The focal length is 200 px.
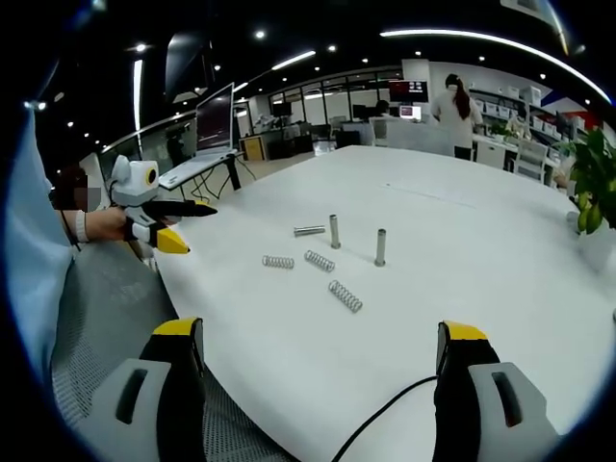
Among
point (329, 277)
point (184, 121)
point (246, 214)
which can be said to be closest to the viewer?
point (329, 277)

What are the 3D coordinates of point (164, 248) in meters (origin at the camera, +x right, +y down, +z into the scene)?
(-0.191, 0.017, 0.204)

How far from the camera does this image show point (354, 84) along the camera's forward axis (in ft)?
14.672

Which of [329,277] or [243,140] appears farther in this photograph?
[243,140]

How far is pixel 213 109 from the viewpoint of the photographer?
1.900ft

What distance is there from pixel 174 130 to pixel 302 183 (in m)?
6.025

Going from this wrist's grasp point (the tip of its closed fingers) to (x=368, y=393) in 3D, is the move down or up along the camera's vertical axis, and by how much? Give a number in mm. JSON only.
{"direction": "down", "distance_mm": 87}

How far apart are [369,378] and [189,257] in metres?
0.401

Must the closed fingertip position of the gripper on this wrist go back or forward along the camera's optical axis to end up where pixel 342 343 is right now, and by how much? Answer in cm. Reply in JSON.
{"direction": "forward", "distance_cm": 7.3}

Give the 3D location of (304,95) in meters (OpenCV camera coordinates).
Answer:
(-0.341, -4.050, 4.915)

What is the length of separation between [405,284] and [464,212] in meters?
0.288

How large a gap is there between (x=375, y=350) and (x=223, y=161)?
2.087 ft

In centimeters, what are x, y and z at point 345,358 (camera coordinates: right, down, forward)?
(3.0, 12.7, 18.2)

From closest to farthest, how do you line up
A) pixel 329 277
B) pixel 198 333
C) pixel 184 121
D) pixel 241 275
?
pixel 198 333 → pixel 329 277 → pixel 241 275 → pixel 184 121

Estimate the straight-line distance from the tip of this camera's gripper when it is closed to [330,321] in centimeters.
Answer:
10.8

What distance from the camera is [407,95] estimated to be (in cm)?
247.8

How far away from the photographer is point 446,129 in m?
0.927

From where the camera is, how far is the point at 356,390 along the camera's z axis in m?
0.150

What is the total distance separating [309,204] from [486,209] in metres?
0.466

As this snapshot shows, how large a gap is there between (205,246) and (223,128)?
423 mm

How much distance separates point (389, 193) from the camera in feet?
1.649

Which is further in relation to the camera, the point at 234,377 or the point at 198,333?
the point at 234,377

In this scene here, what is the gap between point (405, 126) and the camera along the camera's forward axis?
40.11 inches

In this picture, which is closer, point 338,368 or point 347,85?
point 338,368

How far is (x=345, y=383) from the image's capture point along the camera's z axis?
0.159 meters

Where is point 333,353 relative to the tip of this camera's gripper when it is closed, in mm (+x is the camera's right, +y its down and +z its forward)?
(14, 63, 63)

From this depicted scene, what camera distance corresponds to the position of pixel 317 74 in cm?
450.5
